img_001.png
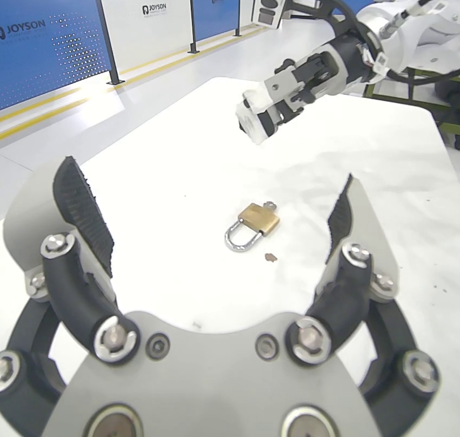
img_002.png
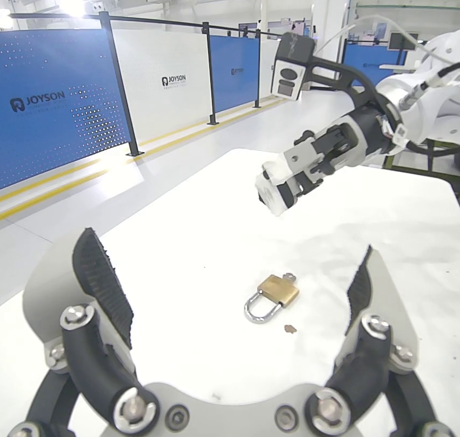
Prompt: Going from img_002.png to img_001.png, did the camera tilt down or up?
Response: Down

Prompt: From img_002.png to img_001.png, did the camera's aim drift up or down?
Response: Down

